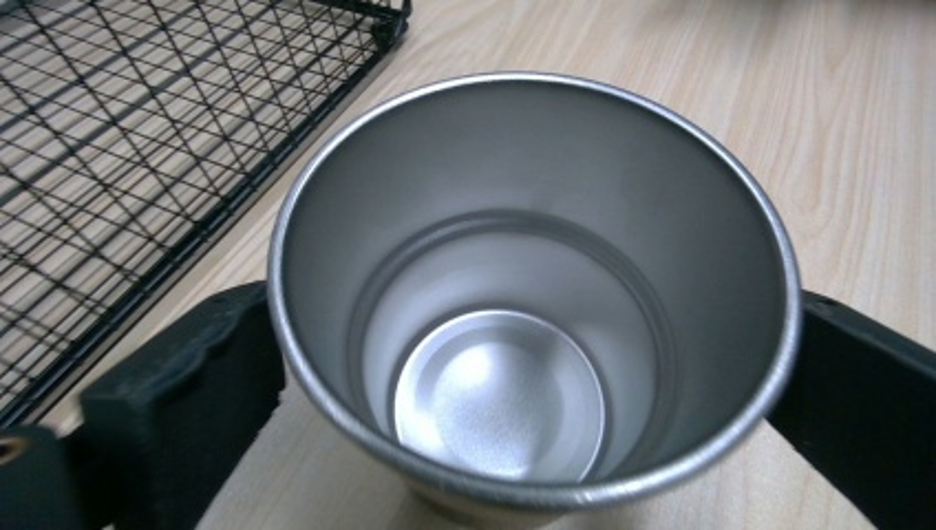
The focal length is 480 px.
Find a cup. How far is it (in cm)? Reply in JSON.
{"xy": [530, 299], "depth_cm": 13.0}
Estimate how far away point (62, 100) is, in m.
0.22
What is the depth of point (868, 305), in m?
0.16
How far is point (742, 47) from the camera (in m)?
0.25
